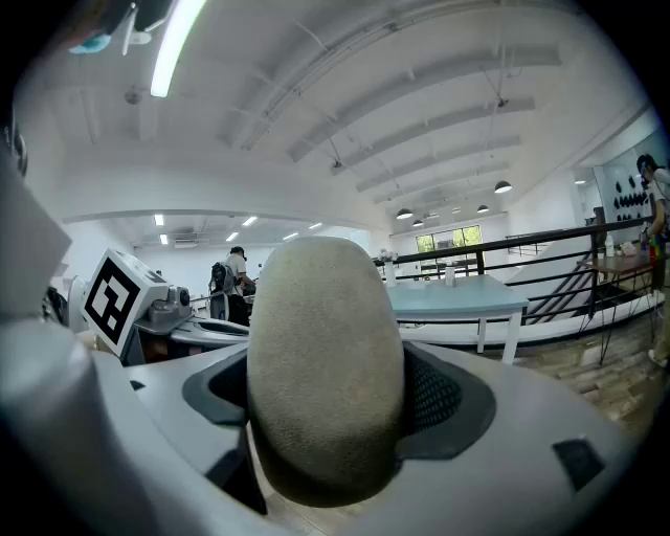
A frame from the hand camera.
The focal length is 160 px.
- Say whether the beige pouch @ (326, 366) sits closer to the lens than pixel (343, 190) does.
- yes
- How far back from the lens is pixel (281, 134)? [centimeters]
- Its depth is about 235.5 centimeters.
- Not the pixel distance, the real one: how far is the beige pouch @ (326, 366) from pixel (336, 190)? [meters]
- 4.917 meters or so.
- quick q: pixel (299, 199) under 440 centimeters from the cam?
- yes
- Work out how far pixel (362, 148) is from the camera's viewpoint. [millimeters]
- 3255 millimeters.
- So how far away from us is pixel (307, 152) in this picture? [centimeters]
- Close to 292.2 centimeters.
